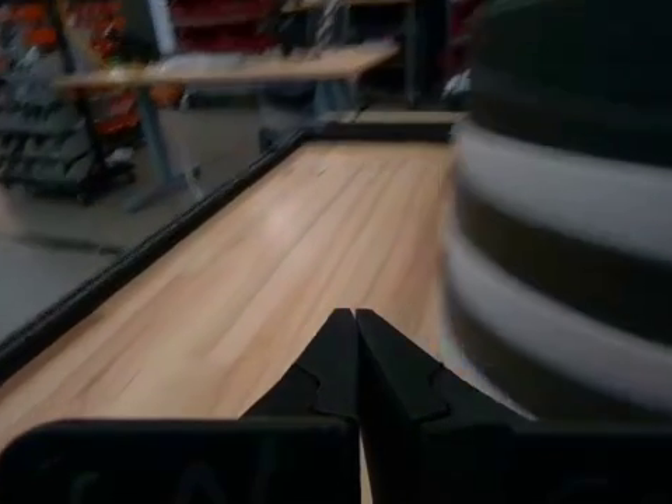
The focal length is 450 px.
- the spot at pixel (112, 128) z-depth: 3.57 m
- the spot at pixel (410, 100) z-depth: 4.63 m
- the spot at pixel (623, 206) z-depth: 0.10 m
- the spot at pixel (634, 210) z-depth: 0.10 m
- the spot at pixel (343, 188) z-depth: 0.60 m
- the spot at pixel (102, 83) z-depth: 2.60 m
